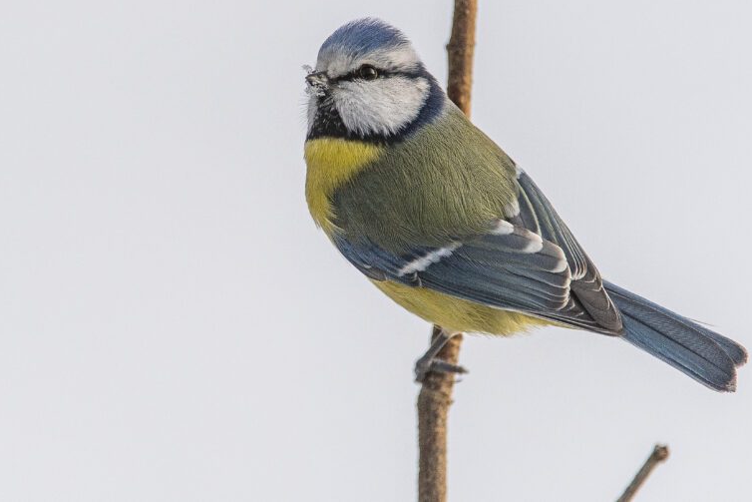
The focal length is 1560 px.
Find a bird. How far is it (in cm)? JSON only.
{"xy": [461, 217], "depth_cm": 33.2}
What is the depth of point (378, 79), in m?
0.333
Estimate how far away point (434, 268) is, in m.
0.332
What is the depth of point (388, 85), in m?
0.335
